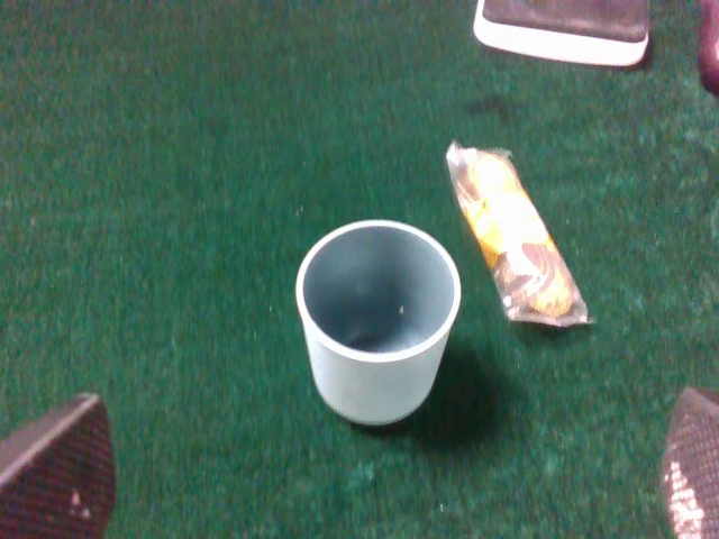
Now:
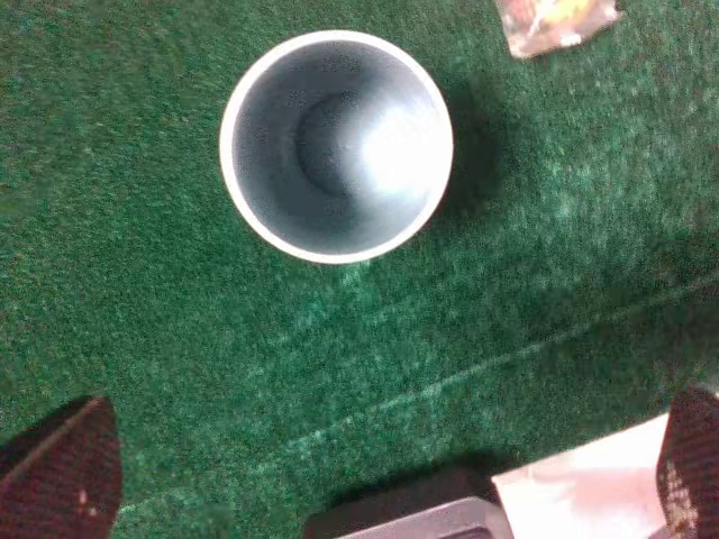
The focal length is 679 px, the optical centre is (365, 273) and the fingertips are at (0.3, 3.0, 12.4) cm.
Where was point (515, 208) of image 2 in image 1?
[507, 455]
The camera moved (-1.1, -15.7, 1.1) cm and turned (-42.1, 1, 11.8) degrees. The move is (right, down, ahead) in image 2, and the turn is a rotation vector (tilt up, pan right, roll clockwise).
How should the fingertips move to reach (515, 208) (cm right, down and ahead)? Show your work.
Same point in image 1: (507, 455)
Lens distortion: small
Without the rotation = (507, 455) rotated by (42.1, -1, -11.8) degrees = (488, -108)
Parallax in y = -108 − 208 = -316 px
Pixels from centre = -108 − 273 = -381 px
Depth = (focal length × move down − pixels from centre × move ahead) ÷ parallax = (679 × (-15.7) − (-381) × 1.1) ÷ (-316) = (-10660.3 − (-419.1)) ÷ (-316) = -10241.2 ÷ (-316) = 32.4 cm
Right of the camera = (x − centre x) × depth ÷ focal length = (515 − 365) × 32.4 ÷ 679 = 7.2 cm
Down from the camera = (y − centre y) × depth ÷ focal length = (208 − 273) × 32.4 ÷ 679 = -3.1 cm
From the fingertips = (right, down, depth) − fingertips = (7.2, -3.1, 32.4) − (0.3, 3.0, 12.4) = (6.9, -6.1, 20.0) cm
Would the fingertips close on that exact spot? no
